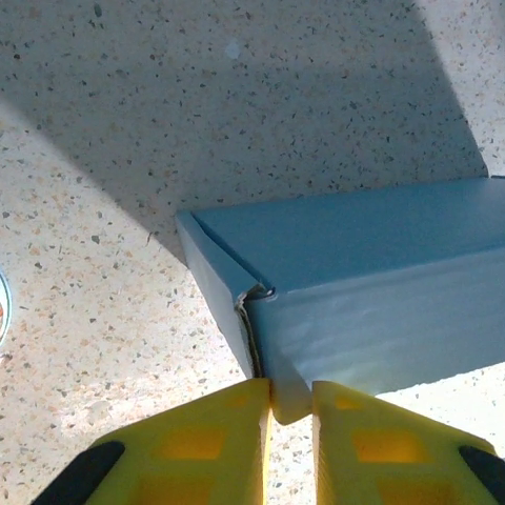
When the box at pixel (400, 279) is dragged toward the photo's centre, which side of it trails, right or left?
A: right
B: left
A
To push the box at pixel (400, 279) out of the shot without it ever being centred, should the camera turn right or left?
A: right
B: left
B
